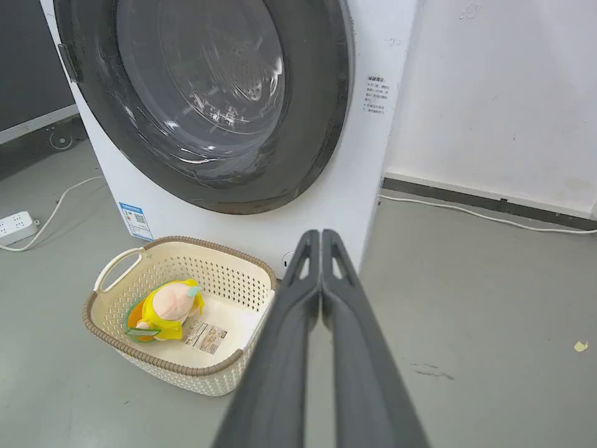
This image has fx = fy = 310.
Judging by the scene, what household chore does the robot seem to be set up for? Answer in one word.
Laundry
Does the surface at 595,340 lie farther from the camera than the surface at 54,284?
Nope
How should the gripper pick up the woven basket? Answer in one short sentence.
Grip it firmly by a handle or the rim and keep it level so nothing falls out.
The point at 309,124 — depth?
~41.9 cm
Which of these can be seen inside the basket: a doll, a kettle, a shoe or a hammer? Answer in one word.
Doll
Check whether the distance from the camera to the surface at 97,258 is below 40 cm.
Nope
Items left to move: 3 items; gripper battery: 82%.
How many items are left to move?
3 items
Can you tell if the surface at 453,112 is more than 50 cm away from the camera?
Yep
